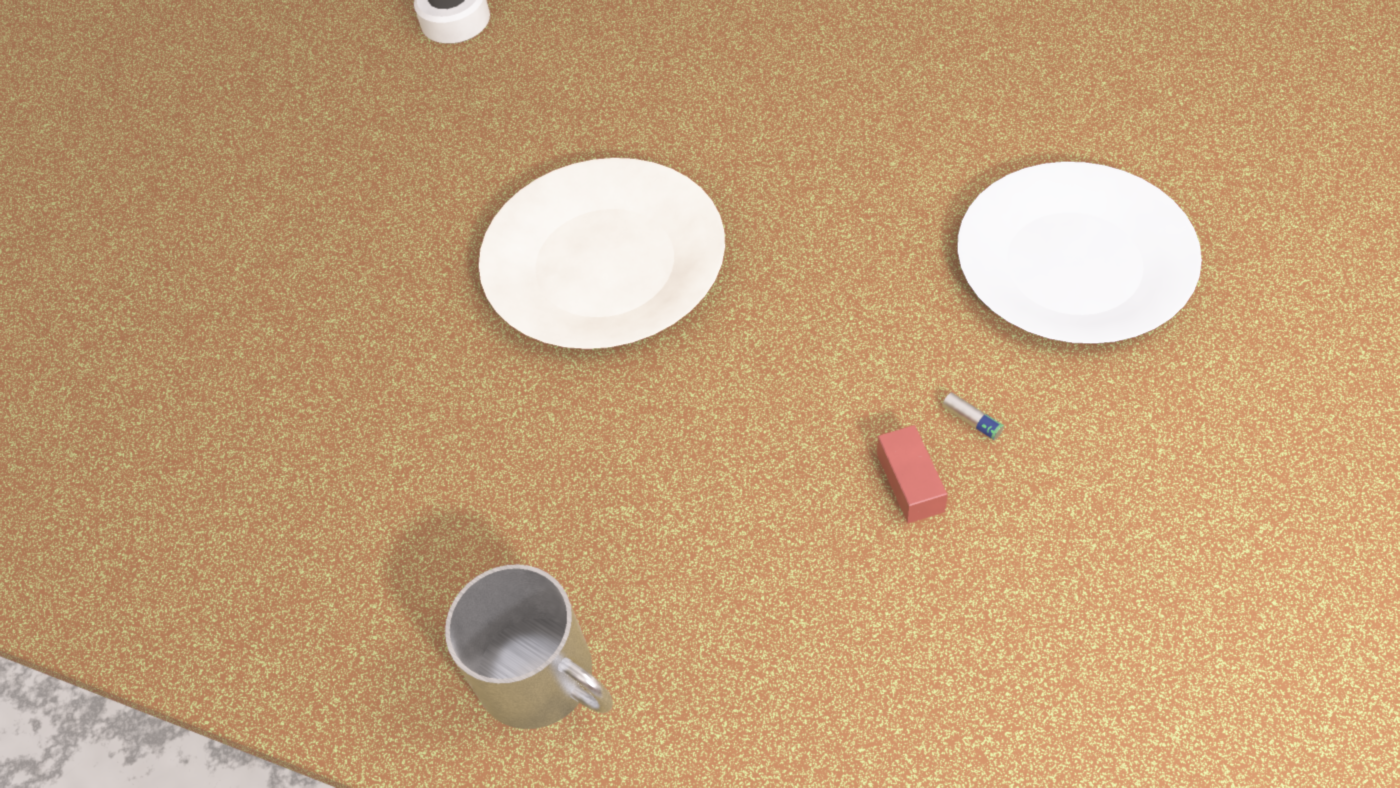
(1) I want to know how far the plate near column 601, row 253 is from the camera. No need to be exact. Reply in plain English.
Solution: Somewhere near 116 cm.
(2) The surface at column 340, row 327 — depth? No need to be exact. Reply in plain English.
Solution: Roughly 114 cm from the viewpoint.
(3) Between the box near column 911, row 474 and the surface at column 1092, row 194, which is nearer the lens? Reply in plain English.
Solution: Going with the box near column 911, row 474.
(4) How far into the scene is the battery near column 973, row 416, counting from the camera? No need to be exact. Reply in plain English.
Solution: It's roughly 102 cm from the lens.
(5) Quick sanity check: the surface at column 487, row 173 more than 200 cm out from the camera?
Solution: No
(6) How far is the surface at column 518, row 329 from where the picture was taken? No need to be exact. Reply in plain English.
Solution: I'd estimate 110 cm.
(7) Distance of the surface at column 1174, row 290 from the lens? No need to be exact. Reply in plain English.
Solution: 106 cm, roughly.
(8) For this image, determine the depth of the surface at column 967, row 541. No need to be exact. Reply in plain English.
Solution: Close to 97 cm.
